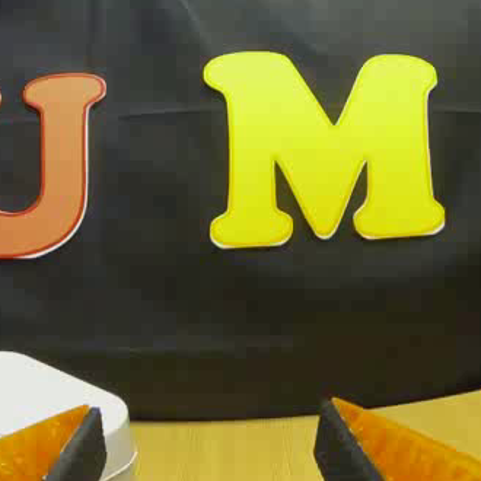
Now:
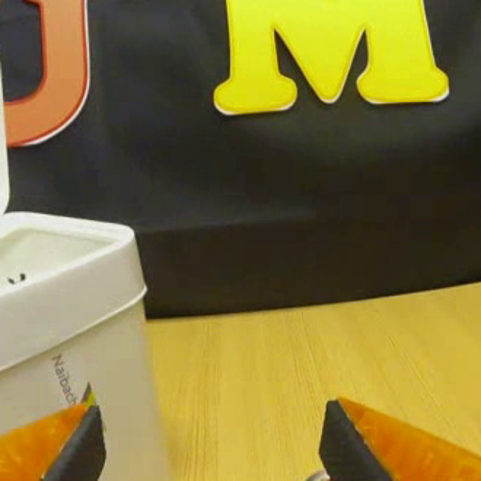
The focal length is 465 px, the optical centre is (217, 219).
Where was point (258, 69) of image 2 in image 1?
[256, 202]
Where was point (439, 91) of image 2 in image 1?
[435, 224]
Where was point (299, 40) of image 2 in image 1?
[299, 173]
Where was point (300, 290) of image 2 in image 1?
[283, 405]
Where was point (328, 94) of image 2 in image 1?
[324, 229]
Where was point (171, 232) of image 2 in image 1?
[159, 353]
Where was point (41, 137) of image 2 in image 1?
[37, 252]
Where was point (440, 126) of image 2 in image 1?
[434, 255]
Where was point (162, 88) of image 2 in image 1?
[159, 212]
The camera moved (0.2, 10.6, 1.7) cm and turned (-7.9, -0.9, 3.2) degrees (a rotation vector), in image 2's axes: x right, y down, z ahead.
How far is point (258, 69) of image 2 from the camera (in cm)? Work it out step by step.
Same point in image 1: (256, 202)
Lens distortion: too large to triangulate
Estimated depth ≈ 58.2 cm
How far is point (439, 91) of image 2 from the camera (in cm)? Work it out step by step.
Same point in image 1: (435, 224)
Lens distortion: too large to triangulate
Estimated depth ≈ 58.8 cm
